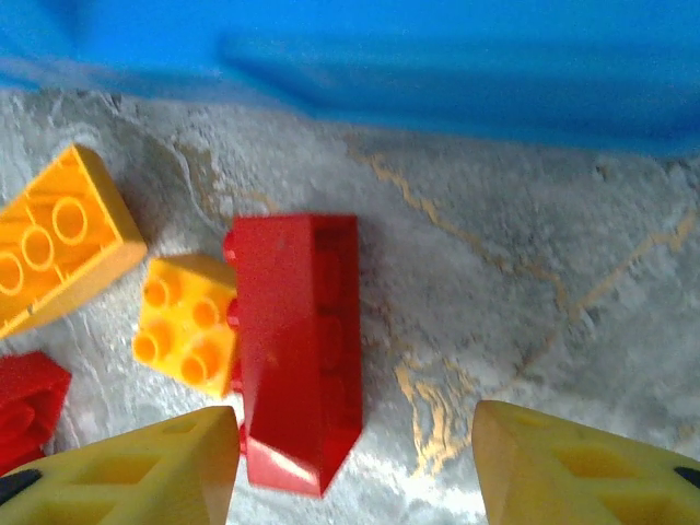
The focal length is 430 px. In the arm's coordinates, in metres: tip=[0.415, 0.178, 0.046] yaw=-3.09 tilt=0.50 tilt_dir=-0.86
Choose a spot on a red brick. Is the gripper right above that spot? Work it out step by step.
Red brick: at (296, 340)
Where the gripper would land: (387, 384)
Offset right in the image ≈ -0.012 m
Offset up in the image ≈ 0.020 m
Image right, in the arm's axes = (cos(yaw), sin(yaw)) = (cos(-3.09), sin(-3.09)) = (-0.999, -0.052)
Image up, in the arm's axes = (-sin(yaw), cos(yaw)) = (0.052, -0.999)
Move = offset right × image right + offset up × image up = -0.012 × (-0.999, -0.052) + 0.020 × (0.052, -0.999) = (0.013, -0.019) m
Goal = tip + move = (0.415, 0.178) + (0.013, -0.019) = (0.428, 0.159) m
Distance to move = √(0.013² + (-0.019)²) = 0.023 m
Lined up (within 0.02 m)? 0.023 ≥ 0.02, so no
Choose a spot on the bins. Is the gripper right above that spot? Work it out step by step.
Bins: at (438, 66)
Where the gripper would land: (387, 384)
Offset right in the image ≈ 0.021 m
Offset up in the image ≈ 0.064 m
Image right, in the arm's axes = (cos(yaw), sin(yaw)) = (cos(-3.09), sin(-3.09)) = (-0.999, -0.052)
Image up, in the arm's axes = (-sin(yaw), cos(yaw)) = (0.052, -0.999)
Move = offset right × image right + offset up × image up = 0.021 × (-0.999, -0.052) + 0.064 × (0.052, -0.999) = (-0.018, -0.065) m
Goal = tip + move = (0.415, 0.178) + (-0.018, -0.065) = (0.397, 0.113) m
Distance to move = √((-0.018)² + (-0.065)²) = 0.067 m
Lined up (within 0.02 m)? 0.067 ≥ 0.02, so no
